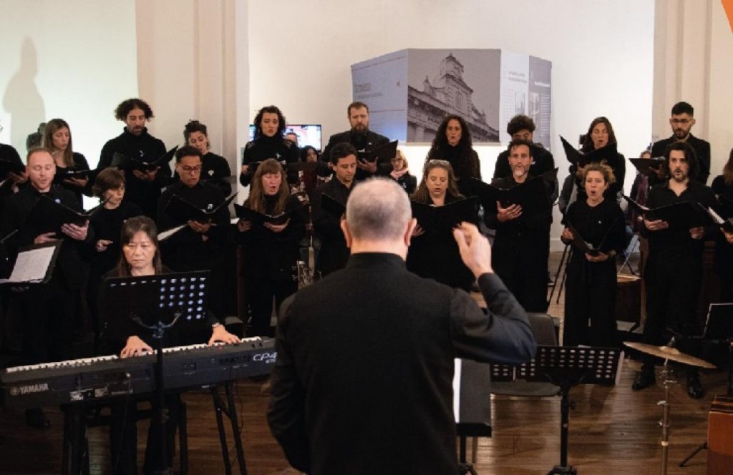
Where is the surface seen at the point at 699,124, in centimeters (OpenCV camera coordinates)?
(256, -87, 745)

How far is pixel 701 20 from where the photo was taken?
293 inches

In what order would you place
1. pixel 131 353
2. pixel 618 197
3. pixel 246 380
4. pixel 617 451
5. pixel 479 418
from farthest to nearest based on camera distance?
1. pixel 618 197
2. pixel 246 380
3. pixel 617 451
4. pixel 131 353
5. pixel 479 418

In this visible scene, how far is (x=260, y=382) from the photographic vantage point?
6.64 metres

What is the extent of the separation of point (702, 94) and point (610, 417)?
2.95 meters

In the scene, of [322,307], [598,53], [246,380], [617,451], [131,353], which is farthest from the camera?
[598,53]

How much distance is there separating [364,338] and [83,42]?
710cm

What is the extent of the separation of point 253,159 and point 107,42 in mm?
2256

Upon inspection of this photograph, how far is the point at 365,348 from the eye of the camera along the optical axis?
237 centimetres

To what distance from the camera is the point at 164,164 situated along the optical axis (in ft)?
22.6

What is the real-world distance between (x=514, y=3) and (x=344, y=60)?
2.55 m

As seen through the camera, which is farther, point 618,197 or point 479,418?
point 618,197

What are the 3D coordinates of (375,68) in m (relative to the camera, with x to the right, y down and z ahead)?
(0.12, -2.33, 13.32)

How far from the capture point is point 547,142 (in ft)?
44.9

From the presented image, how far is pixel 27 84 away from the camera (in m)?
8.75

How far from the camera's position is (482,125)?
12711mm

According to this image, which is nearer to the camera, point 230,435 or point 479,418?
point 479,418

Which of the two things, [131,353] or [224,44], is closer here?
[131,353]

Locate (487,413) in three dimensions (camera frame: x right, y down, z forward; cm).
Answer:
(40, 58, 322)

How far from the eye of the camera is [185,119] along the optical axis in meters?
7.77

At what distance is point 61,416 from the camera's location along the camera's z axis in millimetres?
5914

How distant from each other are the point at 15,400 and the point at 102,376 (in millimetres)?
339

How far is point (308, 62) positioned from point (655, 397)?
348 inches
